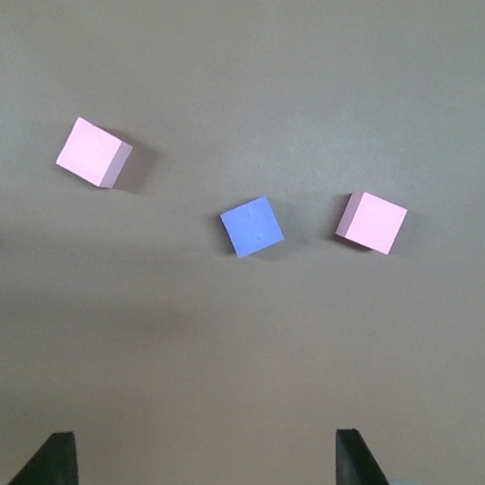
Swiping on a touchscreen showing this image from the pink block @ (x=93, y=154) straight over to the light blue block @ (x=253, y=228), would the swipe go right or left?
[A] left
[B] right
B
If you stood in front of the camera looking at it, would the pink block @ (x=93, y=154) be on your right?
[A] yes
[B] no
A
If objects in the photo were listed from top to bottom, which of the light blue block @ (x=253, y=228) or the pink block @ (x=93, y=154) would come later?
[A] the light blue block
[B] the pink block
A
